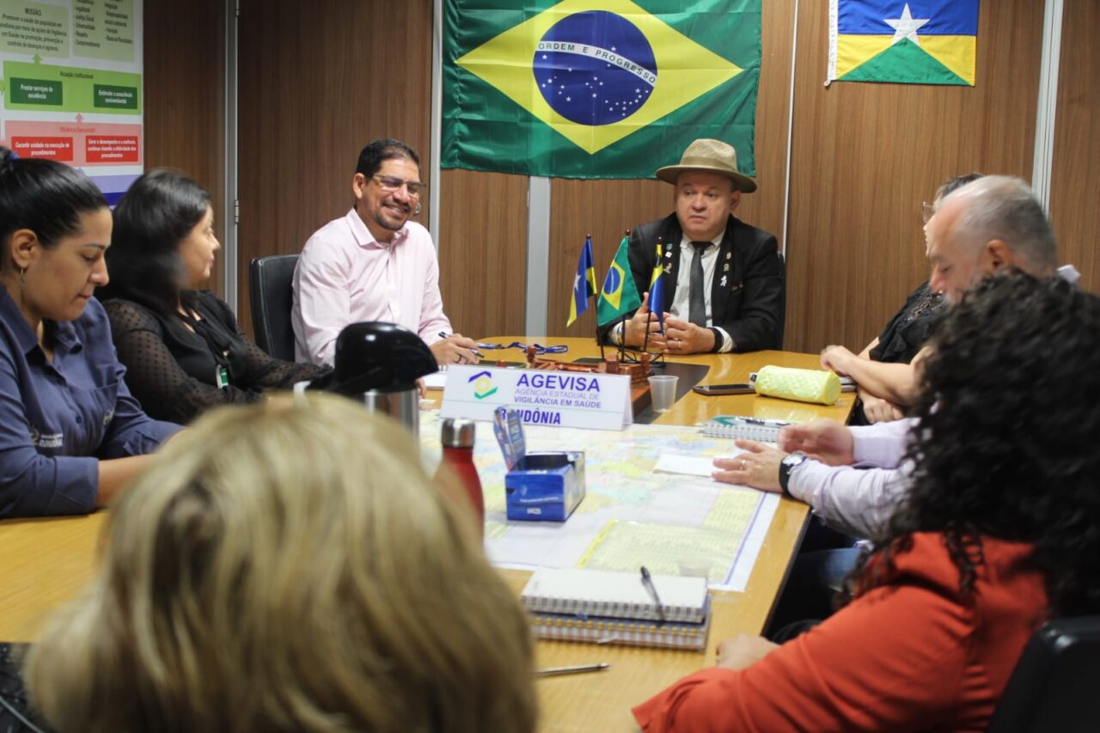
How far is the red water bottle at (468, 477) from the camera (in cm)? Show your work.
Endpoints: (469, 419), (482, 527)
Physical size ≈ 15.3 cm
Size in the image = √((482 - 469)² + (527 - 419)²) = 109 px
Focal length ≈ 1130 px
Depth = focal length · physical size / size in the image = 1130 · 15.3 / 109 = 158.6 cm
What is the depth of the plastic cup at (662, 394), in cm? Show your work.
Endpoints: (662, 374), (662, 413)
Physical size ≈ 9.9 cm
Size in the image = 413 - 374 = 39 px
Depth = focal length · physical size / size in the image = 1130 · 9.9 / 39 = 286.8 cm
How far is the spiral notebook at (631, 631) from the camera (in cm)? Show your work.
Endpoints: (532, 631), (708, 634)
Physical size ≈ 22.3 cm
Size in the image = √((708 - 532)² + (634 - 631)²) = 176 px
Depth = focal length · physical size / size in the image = 1130 · 22.3 / 176 = 143.2 cm
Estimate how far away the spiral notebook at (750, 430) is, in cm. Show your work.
Endpoints: (701, 424), (780, 431)
Physical size ≈ 18.3 cm
Size in the image = √((780 - 701)² + (431 - 424)²) = 79 px
Depth = focal length · physical size / size in the image = 1130 · 18.3 / 79 = 261.8 cm
